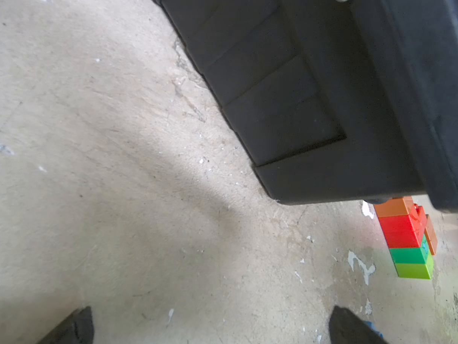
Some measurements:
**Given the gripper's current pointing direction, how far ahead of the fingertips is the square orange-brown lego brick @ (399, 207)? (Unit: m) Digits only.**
0.179

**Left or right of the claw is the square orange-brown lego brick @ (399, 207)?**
right

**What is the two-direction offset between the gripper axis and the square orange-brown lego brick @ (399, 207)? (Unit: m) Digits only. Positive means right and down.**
(0.208, 0.066)

